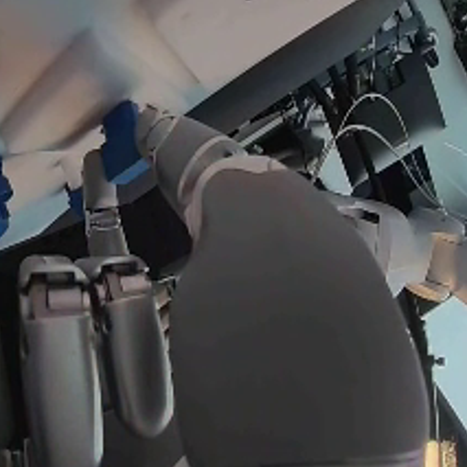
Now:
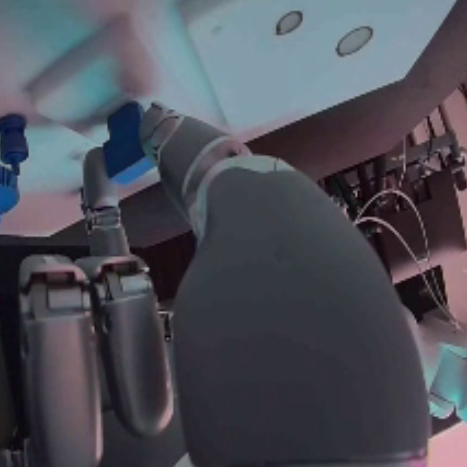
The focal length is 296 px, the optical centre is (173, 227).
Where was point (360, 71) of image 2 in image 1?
[330, 0]
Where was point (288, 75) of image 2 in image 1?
[259, 27]
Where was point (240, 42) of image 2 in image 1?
[210, 18]
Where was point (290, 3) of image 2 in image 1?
out of view
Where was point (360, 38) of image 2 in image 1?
out of view
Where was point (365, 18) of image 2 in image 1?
out of view
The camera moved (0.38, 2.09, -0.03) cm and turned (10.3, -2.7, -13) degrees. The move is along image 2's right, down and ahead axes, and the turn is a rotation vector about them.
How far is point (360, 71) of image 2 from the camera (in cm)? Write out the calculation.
In image 1: (330, 0)
Lens distortion: too large to triangulate
Estimated depth ≈ 15.8 cm
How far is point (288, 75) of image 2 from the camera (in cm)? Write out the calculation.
In image 1: (259, 27)
Lens distortion: too large to triangulate
Estimated depth ≈ 14.5 cm
